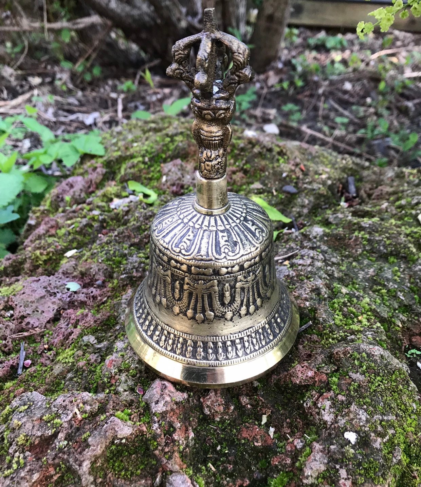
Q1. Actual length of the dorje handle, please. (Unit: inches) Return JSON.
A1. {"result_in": 3.3}

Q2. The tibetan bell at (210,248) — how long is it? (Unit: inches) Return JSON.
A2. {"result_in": 7.0}

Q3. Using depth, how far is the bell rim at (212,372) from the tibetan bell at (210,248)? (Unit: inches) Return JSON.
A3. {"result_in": 2.4}

